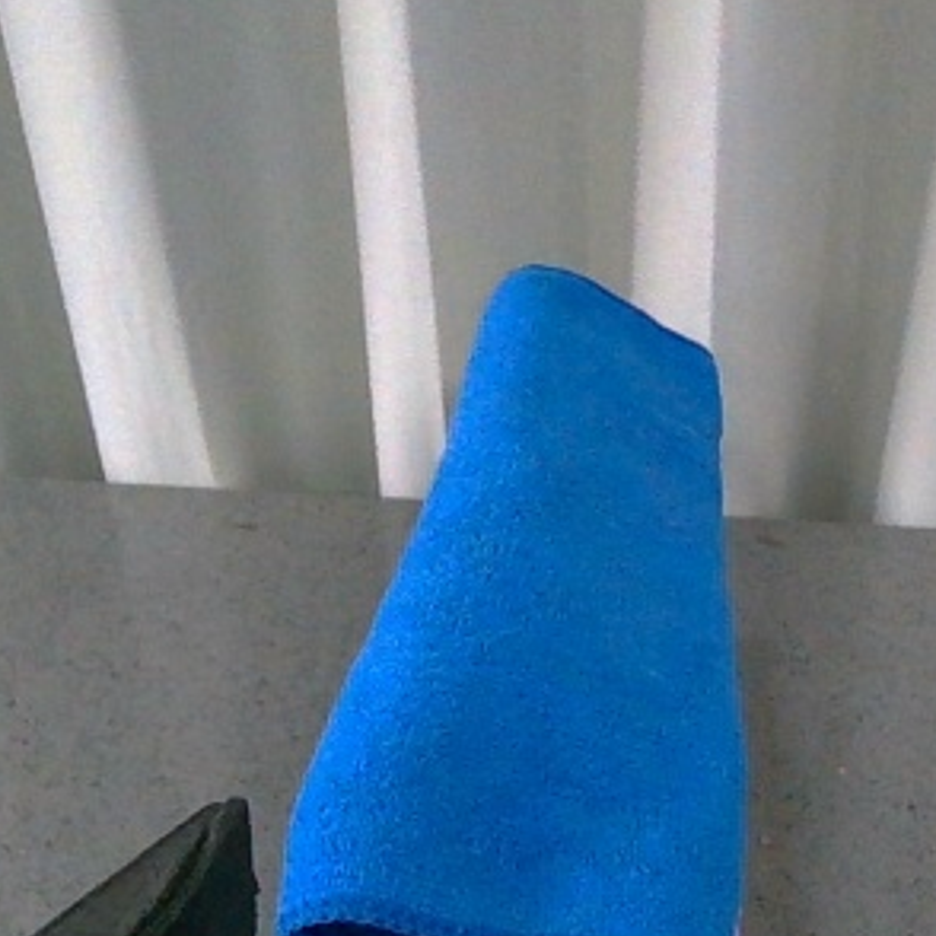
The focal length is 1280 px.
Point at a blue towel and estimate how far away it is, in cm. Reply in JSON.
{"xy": [514, 854], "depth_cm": 28.9}
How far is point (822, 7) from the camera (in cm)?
56.7
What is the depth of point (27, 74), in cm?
58.9
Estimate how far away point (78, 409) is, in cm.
72.6
